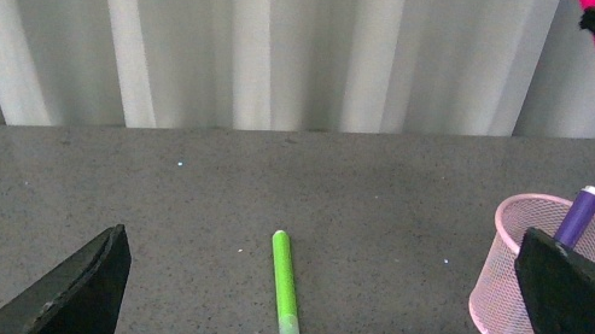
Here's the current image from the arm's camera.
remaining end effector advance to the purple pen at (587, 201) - 207 mm
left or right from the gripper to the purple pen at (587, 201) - right
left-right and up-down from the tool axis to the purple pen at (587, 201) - right by 222 mm; down by 143 mm
